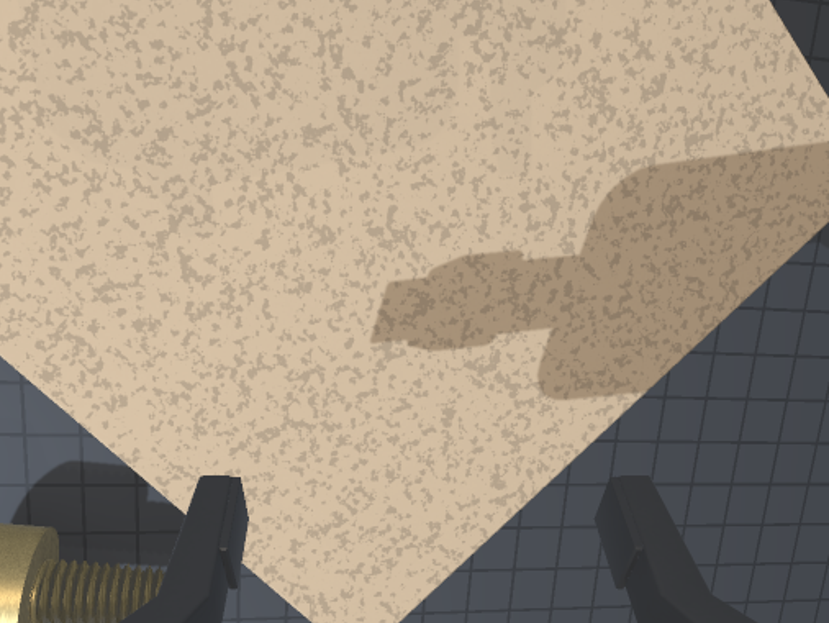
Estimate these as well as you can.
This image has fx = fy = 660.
How far is the spot at (10, 33) from where the fingertips are? Tell me briefly.

Looks like 0.124 m.

How far is the box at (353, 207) from where the fingertips are? Tell me briefly.

About 0.071 m.

Sideways move to line up with the bolt, please. Tell me briefly.

Around 0.106 m to the left.

Quick one: lateral offset from the jaws to the spot at (570, 102)? Tell me briefly.

For the spot at (570, 102): 0.038 m to the right.

What depth would a depth sensor at the camera report for the bolt? Tell me briefly.

Somewhere near 0.189 m.

What distance along the pointing axis separates the jaws from the spot at (570, 102)? Tell me briefly.

That'd be 0.085 m.

